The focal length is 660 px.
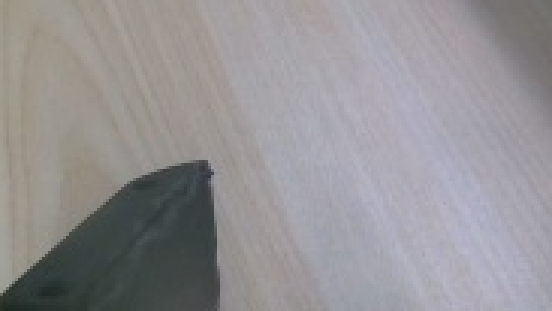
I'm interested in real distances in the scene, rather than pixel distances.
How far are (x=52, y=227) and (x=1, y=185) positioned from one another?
1.7 centimetres

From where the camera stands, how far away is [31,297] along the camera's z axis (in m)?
0.069

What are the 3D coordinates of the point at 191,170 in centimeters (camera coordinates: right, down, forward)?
(-1.1, 0.2, 9.7)

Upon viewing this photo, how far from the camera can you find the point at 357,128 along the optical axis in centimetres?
14.6

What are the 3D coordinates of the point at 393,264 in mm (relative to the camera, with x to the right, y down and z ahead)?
(23, 21, 128)

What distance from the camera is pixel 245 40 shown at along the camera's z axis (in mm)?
164

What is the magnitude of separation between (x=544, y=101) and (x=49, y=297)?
11.2cm

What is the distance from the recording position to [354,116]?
0.484 ft

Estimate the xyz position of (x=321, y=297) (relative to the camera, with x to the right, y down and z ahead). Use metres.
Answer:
(0.009, 0.027, 0.127)

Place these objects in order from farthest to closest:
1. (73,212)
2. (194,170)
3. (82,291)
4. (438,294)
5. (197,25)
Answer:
1. (197,25)
2. (73,212)
3. (438,294)
4. (194,170)
5. (82,291)

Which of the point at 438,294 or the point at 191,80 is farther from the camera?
the point at 191,80

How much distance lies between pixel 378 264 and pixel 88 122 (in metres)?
0.074

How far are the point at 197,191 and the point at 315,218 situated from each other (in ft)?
0.149

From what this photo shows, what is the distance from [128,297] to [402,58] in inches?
3.88

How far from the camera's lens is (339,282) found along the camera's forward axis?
128mm

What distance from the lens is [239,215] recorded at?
0.457 feet

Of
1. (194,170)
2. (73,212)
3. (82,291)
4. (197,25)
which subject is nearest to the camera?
(82,291)

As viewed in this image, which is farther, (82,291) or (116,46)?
(116,46)

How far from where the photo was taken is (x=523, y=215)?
0.128 metres

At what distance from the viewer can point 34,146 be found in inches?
6.19

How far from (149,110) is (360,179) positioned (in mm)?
52

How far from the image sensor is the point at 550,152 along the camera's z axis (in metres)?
0.134

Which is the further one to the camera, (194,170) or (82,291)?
(194,170)
